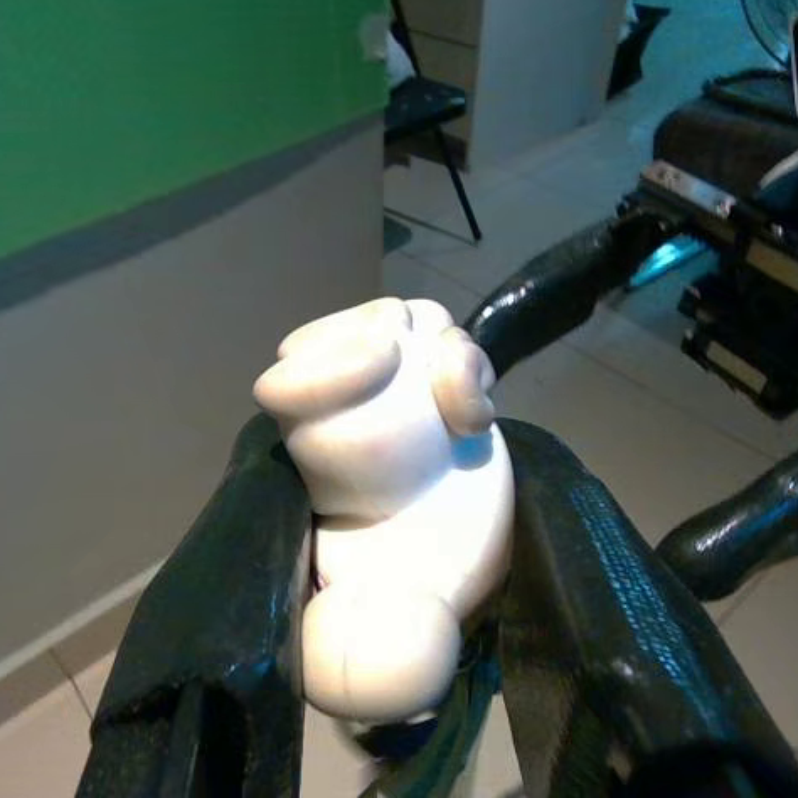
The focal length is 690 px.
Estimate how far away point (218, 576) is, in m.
0.065
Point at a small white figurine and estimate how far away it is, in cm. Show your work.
Location: (372, 393)
Endpoints: (362, 306), (429, 707)
Apparent size = √((429 − 362)² + (707 − 306)²) = 407 px
Actual size ≈ 4.7 cm
Depth = focal length × actual size ÷ apparent size = 690 × 4.7 ÷ 407 = 8.0 cm
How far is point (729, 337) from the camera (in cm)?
17.0
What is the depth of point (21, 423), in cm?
63.4
